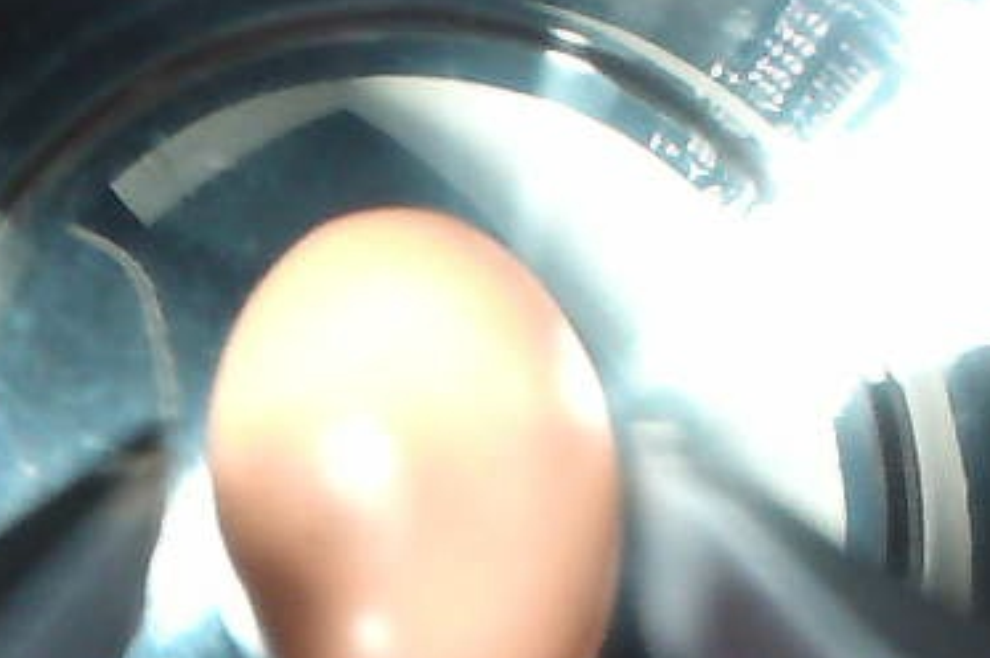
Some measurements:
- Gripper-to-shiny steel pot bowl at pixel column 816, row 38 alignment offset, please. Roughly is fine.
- Right 5 centimeters; up 4 centimeters
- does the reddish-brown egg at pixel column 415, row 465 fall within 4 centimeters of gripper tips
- Yes
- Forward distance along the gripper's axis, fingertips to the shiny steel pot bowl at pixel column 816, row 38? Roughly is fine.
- 4 centimeters
